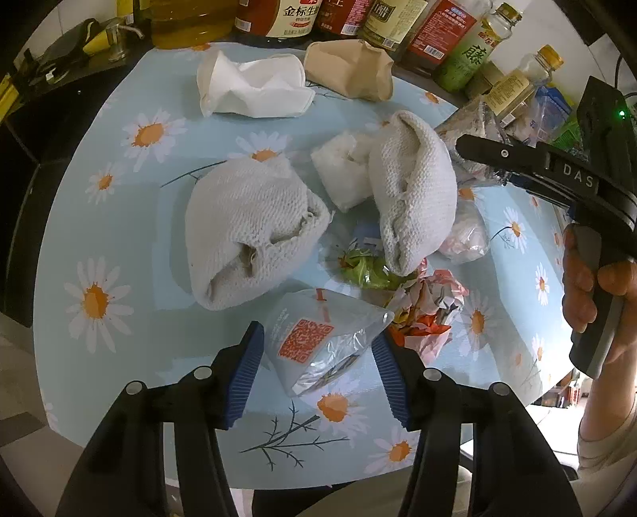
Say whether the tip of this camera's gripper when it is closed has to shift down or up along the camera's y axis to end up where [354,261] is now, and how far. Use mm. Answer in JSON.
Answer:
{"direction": "up", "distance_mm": 38}

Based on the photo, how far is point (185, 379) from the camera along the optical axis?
66mm

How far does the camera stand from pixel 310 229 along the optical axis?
0.10 meters

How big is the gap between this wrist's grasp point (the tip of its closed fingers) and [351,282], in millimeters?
45

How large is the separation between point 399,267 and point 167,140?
7.52 inches

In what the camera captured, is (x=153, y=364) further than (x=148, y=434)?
Yes

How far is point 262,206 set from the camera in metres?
0.10

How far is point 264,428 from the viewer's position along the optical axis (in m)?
0.13

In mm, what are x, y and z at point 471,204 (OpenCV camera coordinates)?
(117, -47, 159)

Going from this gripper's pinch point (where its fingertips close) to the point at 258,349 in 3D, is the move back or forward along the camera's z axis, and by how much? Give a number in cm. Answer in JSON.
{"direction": "back", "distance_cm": 2.7}

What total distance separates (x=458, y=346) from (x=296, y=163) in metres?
0.20

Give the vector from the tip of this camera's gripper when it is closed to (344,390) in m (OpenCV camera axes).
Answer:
(0.017, 0.047, 0.015)

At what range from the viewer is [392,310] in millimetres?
140

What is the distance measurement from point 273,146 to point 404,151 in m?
0.10

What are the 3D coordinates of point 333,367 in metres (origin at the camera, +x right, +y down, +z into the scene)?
(0.005, 0.038, 0.085)

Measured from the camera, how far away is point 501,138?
119 mm

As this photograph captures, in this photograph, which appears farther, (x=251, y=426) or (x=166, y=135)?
(x=166, y=135)

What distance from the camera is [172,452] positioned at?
0.340ft

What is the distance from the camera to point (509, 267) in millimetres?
220

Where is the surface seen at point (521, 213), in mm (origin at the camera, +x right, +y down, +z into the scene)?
(286, -74, 256)

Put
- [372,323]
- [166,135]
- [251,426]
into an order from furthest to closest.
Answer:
[166,135] > [251,426] > [372,323]

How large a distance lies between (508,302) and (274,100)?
0.29m

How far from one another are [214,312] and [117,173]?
0.13 m

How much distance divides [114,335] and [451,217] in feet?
0.71

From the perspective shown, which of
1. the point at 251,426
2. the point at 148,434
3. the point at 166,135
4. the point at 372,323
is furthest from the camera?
the point at 166,135

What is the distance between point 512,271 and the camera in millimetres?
221
